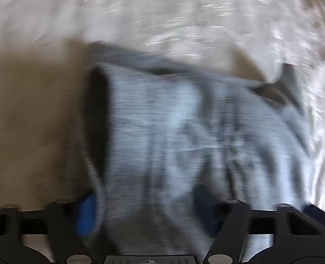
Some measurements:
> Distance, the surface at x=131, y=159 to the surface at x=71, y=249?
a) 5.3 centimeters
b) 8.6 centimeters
b
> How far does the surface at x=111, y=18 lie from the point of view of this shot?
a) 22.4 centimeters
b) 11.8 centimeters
a
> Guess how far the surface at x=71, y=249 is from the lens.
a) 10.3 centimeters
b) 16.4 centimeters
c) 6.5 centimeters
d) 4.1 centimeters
c
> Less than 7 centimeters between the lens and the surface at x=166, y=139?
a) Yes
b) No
b
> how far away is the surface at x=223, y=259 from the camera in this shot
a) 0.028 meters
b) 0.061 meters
b
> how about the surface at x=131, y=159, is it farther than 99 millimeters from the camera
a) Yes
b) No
a
